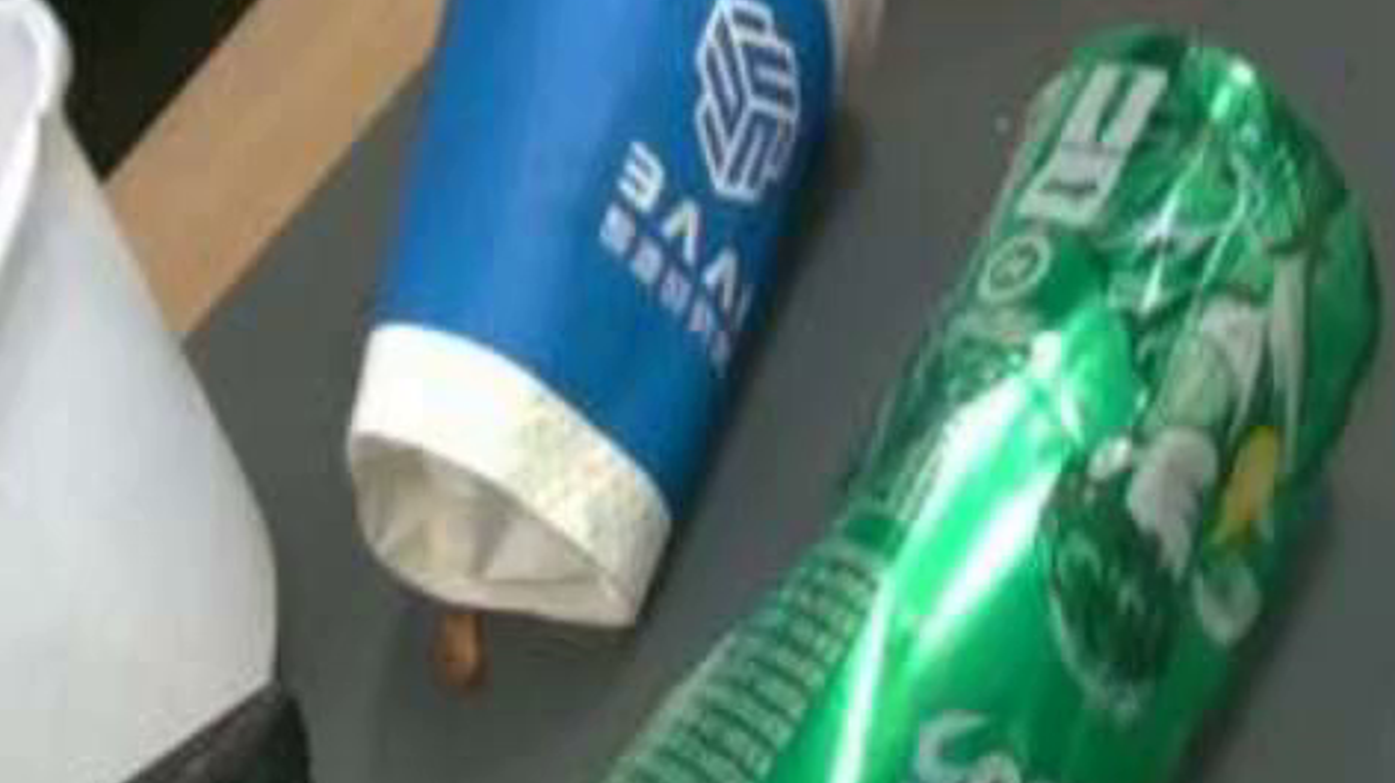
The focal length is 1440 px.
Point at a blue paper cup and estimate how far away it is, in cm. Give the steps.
Location: (663, 1)
Endpoints: (424, 109), (806, 174)
Apparent size = √((806 − 424)² + (174 − 109)²) = 387 px
Actual size ≈ 7.2 cm
Distance = focal length × actual size ÷ apparent size = 1440 × 7.2 ÷ 387 = 26.8 cm
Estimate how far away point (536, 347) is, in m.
0.238
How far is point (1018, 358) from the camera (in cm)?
16.9
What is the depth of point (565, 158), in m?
0.244
